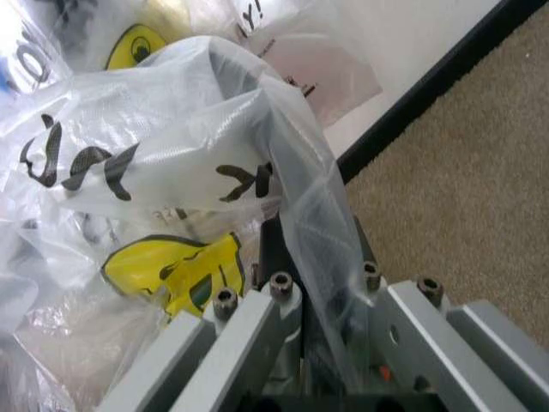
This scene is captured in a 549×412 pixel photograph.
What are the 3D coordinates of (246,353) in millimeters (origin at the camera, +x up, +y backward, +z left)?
(-26, -67, 6)

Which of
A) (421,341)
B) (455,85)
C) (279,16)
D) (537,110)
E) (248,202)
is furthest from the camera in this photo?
(455,85)

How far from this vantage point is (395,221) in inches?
17.90

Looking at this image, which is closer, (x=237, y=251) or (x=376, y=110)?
(x=237, y=251)

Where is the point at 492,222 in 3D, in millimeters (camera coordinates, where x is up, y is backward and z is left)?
(-14, -366, -296)

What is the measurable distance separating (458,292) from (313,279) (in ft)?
1.175

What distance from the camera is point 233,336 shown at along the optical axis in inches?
2.78

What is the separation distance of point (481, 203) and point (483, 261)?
0.062 metres

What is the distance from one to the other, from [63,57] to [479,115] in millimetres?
549

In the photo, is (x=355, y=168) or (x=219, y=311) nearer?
(x=219, y=311)

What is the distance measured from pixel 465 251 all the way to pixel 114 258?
42.0 centimetres

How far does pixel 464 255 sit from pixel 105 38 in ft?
1.593

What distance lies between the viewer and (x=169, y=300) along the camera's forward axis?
13.7 centimetres

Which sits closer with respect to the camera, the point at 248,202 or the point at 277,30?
the point at 248,202

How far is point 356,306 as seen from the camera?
0.098m

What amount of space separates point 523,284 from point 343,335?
357 mm

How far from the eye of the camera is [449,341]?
2.64 inches

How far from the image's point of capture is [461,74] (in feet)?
1.460

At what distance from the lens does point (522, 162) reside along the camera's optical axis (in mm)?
364

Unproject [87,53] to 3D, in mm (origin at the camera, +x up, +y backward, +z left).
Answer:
(124, -294, 196)

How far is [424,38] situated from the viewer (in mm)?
407

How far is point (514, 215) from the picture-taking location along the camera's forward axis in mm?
353

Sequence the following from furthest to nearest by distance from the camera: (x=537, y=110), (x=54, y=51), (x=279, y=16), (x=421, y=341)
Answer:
(x=537, y=110) > (x=54, y=51) > (x=279, y=16) > (x=421, y=341)
